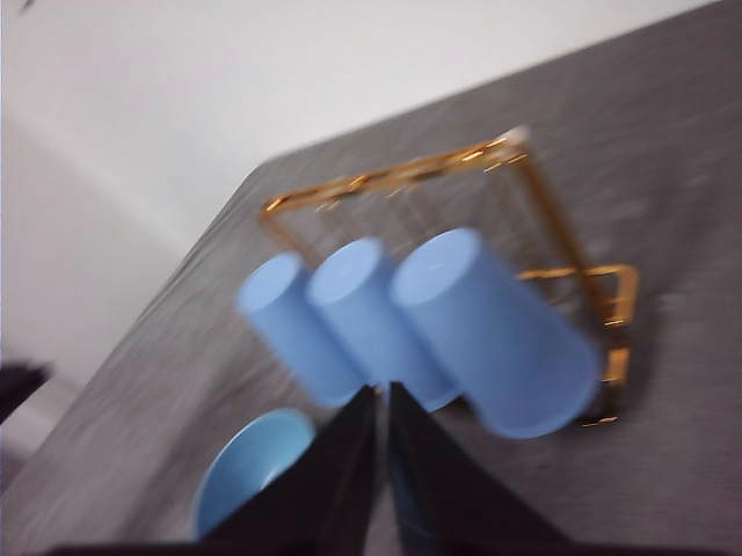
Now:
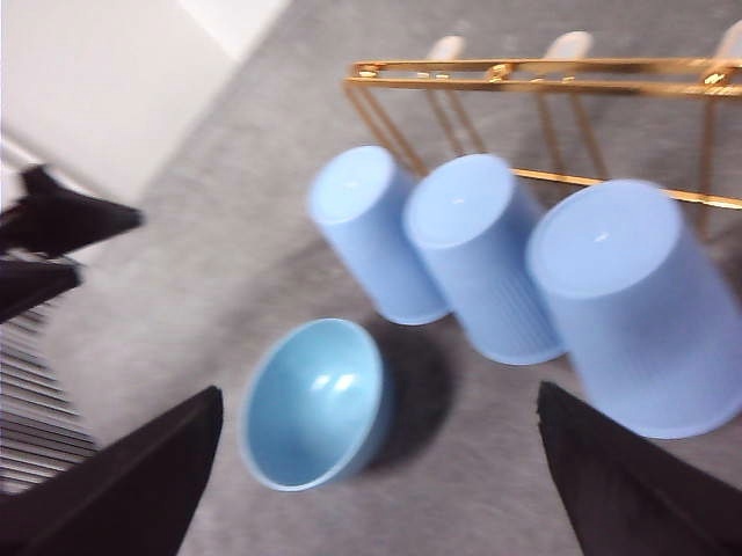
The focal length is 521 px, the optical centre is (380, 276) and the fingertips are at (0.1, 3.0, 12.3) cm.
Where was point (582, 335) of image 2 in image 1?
[439, 337]
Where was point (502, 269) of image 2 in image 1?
[386, 313]
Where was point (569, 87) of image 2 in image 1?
[402, 180]
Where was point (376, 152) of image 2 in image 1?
[288, 255]
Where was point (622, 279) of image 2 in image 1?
[448, 283]
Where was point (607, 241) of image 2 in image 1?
[440, 267]
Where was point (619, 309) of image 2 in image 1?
[450, 303]
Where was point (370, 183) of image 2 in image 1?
[284, 275]
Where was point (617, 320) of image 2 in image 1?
[452, 313]
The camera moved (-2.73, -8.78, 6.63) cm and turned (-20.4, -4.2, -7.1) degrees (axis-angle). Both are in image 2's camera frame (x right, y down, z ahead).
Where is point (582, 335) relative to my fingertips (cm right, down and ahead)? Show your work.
Match in image 1: (439, 337)
Lens distortion: small
Corrected for the turn = (439, 337) rotated by (20.4, 4.2, 7.1) degrees = (483, 158)
Parallax in y = 158 − 335 = -177 px
Pixels from centre = 158 − 276 = -118 px
Depth = (focal length × move down − pixels from centre × move ahead) / parallax = (521 × (-8.78) − (-118) × 6.63) / (-177) = (-4574.38 − (-782.34)) / (-177) = -3792.04 / (-177) = 21.4 cm
Right of the camera = (x − centre x) × depth / focal length = (582 − 380) × 21.4 / 521 = 8.3 cm
Down from the camera = (y − centre y) × depth / focal length = (335 − 276) × 21.4 / 521 = 2.4 cm
Offset = (right, down, depth) − fingertips = (8.3, 2.4, 21.4) − (0.1, 3.0, 12.3) = (8.2, -0.6, 9.1) cm
Between the fingers? no
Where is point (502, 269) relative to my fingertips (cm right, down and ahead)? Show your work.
Match in image 1: (386, 313)
Lens distortion: small
Corrected for the turn = (386, 313) rotated by (20.4, 4.2, 7.1) degrees = (433, 126)
Parallax in y = 126 − 269 = -143 px
Pixels from centre = 126 − 276 = -150 px
Depth = (focal length × move down − pixels from centre × move ahead) / parallax = (521 × (-8.78) − (-150) × 6.63) / (-143) = (-4574.38 − (-994.5)) / (-143) = -3579.88 / (-143) = 25.0 cm
Right of the camera = (x − centre x) × depth / focal length = (502 − 380) × 25.0 / 521 = 5.9 cm
Down from the camera = (y − centre y) × depth / focal length = (269 − 276) × 25.0 / 521 = -0.3 cm
Offset = (right, down, depth) − fingertips = (5.9, -0.3, 25.0) − (0.1, 3.0, 12.3) = (5.8, -3.3, 12.7) cm
Between the fingers? no
